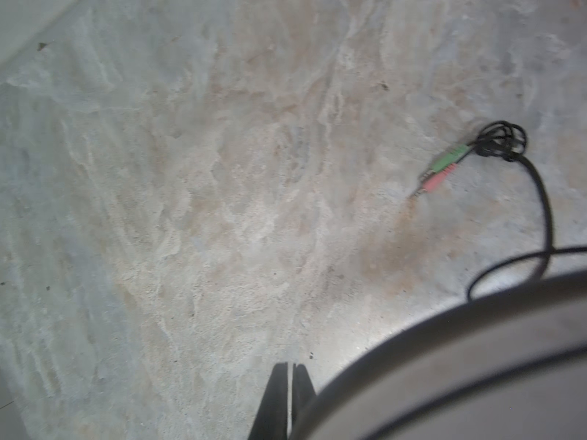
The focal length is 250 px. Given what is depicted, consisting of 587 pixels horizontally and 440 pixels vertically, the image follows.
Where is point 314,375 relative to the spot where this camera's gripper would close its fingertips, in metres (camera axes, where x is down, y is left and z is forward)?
(0.105, -0.026, 0.172)

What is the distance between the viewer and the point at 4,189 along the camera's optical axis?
32.4 cm

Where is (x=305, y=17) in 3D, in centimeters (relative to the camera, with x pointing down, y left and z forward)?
(-20.3, -1.2, 27.7)

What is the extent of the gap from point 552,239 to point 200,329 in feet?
1.226

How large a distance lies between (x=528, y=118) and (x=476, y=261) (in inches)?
5.35

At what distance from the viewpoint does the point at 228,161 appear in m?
0.284

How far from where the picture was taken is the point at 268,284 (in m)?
0.273

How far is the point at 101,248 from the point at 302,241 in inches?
10.01

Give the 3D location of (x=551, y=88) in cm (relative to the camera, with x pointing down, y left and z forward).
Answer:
(-11.4, -24.1, 24.5)

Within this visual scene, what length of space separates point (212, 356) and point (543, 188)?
0.378 metres

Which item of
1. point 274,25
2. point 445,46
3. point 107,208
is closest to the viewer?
point 445,46

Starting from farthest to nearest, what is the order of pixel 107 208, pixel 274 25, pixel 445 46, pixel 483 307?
pixel 107 208, pixel 274 25, pixel 445 46, pixel 483 307

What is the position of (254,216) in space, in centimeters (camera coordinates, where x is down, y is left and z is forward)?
(-0.2, 4.5, 27.8)

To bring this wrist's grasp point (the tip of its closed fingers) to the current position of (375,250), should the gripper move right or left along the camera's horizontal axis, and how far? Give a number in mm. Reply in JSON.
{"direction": "right", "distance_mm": 89}

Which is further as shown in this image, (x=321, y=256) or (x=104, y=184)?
(x=104, y=184)

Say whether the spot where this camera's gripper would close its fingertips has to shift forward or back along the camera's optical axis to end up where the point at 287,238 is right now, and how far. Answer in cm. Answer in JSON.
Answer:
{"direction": "forward", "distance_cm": 18.2}

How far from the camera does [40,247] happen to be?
314 mm

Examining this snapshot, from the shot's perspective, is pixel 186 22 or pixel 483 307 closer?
pixel 483 307

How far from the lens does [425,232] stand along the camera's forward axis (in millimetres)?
254

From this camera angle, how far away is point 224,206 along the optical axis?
0.928 feet

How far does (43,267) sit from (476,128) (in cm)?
53.1

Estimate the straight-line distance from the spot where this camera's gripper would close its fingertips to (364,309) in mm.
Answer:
189

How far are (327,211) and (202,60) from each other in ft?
0.717

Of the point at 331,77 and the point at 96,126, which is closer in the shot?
the point at 331,77

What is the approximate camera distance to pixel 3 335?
0.318 metres

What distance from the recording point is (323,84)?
273 mm

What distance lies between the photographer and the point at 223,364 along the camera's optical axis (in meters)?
0.277
